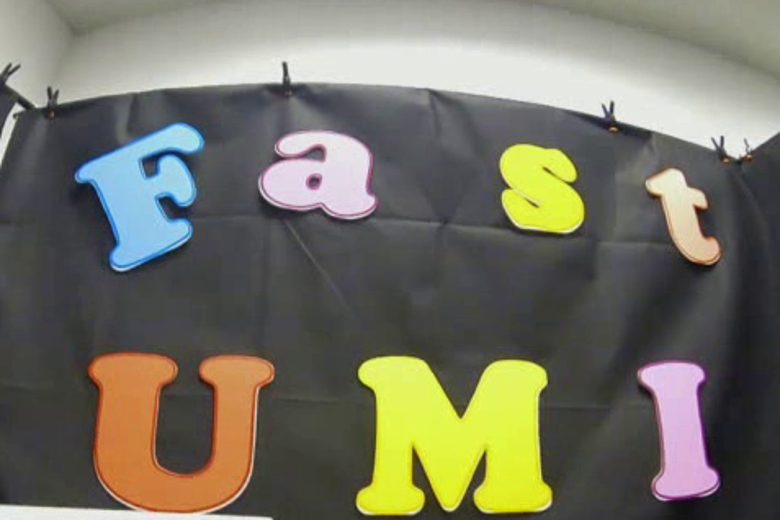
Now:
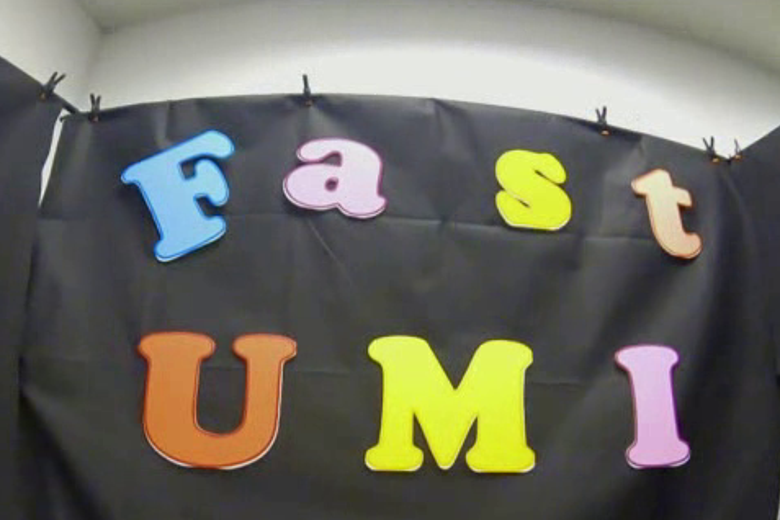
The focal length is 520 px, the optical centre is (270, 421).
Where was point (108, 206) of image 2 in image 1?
[60, 209]
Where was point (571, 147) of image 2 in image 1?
[579, 144]
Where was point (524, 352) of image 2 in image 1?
[537, 373]
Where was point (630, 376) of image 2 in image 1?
[654, 398]
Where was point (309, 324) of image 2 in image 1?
[289, 343]
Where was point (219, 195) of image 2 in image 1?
[185, 195]
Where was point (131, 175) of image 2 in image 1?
[86, 173]
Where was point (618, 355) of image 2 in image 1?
[641, 374]
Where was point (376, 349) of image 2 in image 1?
[368, 371]
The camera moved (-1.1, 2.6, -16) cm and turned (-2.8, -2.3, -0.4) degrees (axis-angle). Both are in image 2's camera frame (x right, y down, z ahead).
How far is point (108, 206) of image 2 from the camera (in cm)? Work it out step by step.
Same point in image 1: (60, 209)
Lens distortion: too large to triangulate
Estimated depth ~ 105.4 cm
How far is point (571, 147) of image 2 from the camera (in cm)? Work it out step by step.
Same point in image 1: (579, 144)
Lens distortion: too large to triangulate
Estimated depth ~ 96.0 cm
